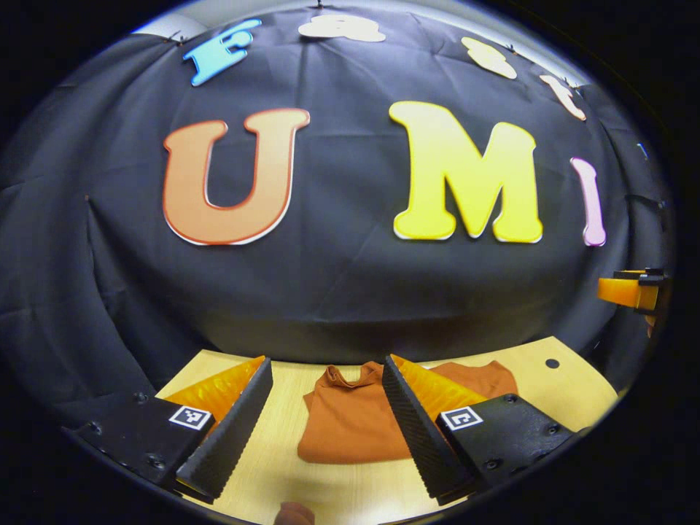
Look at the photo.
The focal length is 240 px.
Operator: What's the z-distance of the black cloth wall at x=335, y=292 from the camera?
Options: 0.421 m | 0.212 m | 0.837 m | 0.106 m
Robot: 0.421 m
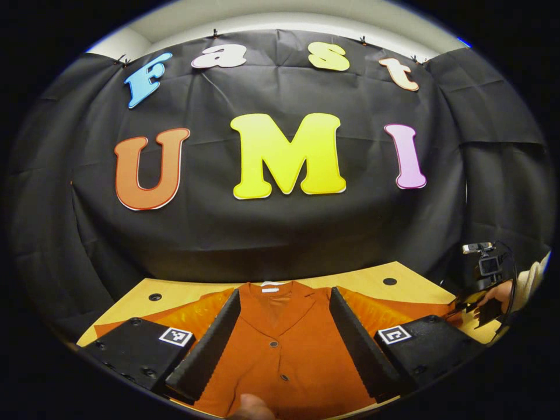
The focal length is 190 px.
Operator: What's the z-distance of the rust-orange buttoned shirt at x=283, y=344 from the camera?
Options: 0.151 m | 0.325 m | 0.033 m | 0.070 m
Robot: 0.325 m
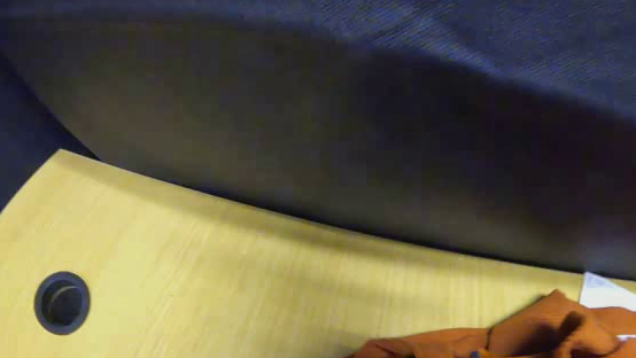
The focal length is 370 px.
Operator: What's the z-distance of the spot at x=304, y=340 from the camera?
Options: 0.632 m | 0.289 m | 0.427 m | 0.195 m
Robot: 0.195 m
